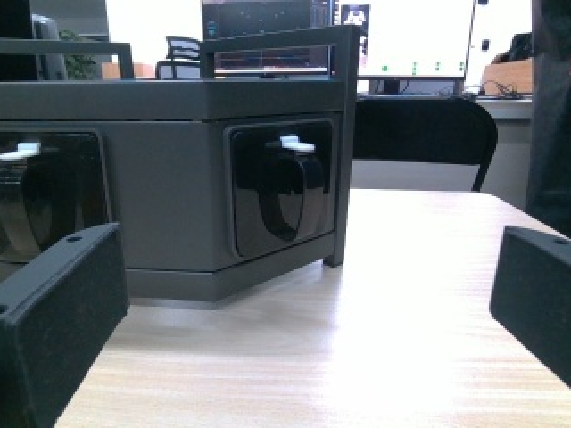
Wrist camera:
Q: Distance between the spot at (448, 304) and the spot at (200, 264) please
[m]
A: 0.128
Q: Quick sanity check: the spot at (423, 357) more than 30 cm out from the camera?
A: no
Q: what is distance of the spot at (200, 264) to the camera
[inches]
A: 6.9
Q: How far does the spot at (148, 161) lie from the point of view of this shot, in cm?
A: 16.2
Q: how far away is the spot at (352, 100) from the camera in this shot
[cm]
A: 20.7
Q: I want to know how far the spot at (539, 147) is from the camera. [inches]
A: 50.4
